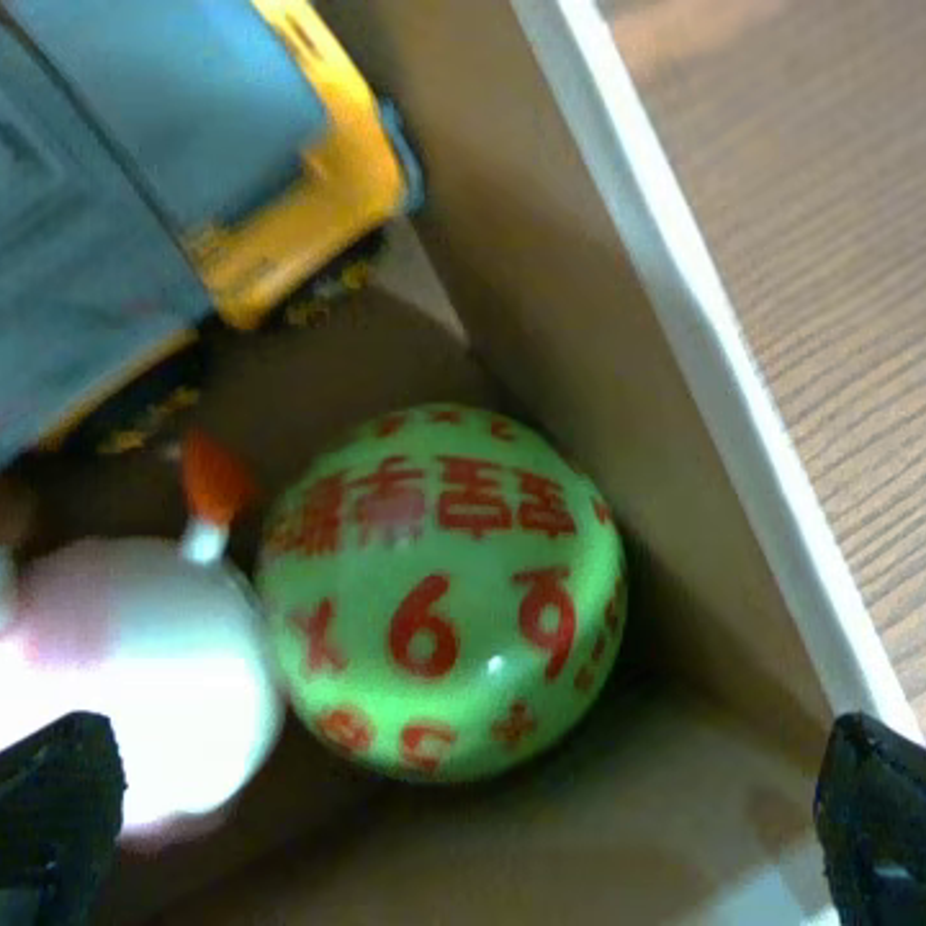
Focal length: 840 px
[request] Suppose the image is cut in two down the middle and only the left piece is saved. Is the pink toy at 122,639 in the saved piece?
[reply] yes
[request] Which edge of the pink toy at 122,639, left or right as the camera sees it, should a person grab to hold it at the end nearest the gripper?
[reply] right
